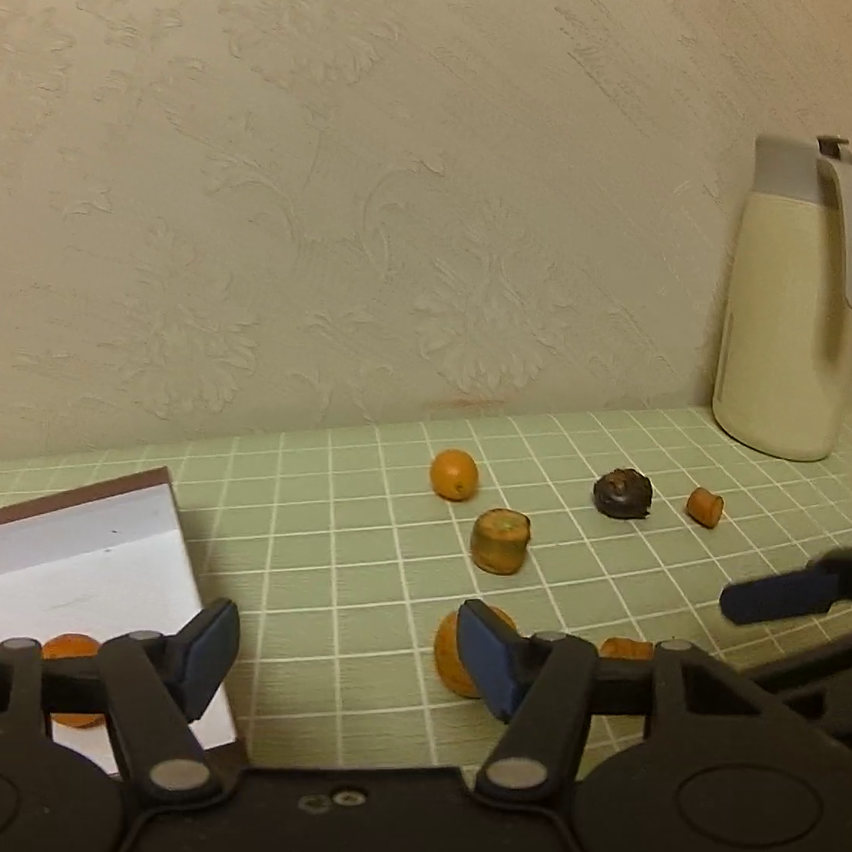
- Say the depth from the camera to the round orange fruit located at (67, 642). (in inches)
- 8.6 in.
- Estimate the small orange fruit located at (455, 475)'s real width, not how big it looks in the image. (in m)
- 0.031 m.
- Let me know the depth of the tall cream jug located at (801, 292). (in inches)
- 12.6 in.
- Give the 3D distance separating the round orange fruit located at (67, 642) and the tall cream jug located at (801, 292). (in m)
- 0.521 m.
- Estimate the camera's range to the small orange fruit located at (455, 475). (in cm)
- 35.9 cm.
